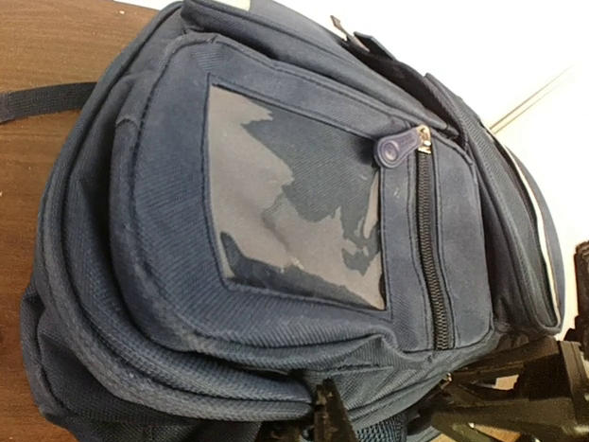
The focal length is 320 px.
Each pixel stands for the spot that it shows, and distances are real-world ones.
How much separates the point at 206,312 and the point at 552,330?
0.208 meters

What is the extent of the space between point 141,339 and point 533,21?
2.792 ft

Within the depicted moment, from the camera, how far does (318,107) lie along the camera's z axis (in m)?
0.125

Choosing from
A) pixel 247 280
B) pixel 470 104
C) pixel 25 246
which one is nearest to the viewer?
pixel 247 280

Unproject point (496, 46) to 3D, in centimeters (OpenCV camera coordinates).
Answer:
(45.3, -39.8, 54.6)

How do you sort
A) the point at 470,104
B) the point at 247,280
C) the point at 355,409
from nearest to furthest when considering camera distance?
the point at 247,280 < the point at 355,409 < the point at 470,104

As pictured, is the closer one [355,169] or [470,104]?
[355,169]

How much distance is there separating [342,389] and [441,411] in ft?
0.268

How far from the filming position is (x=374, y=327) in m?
0.099

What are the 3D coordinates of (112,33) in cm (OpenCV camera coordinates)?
(-22.0, -22.6, 29.6)

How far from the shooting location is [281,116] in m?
0.116

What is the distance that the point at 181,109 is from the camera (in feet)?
0.304

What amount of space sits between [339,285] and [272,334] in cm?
3.7

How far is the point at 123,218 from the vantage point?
0.233ft

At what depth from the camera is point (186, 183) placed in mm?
87

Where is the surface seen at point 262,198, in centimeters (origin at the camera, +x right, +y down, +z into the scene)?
(-1.0, -0.7, 10.3)

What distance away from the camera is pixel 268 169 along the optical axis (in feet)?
0.350

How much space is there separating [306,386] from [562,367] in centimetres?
15.8

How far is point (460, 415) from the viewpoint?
12.7 cm

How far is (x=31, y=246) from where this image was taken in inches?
6.59

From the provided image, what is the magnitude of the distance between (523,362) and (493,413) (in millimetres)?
45

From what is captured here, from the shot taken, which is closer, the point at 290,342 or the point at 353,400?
the point at 290,342

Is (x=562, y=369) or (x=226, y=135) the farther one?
(x=562, y=369)
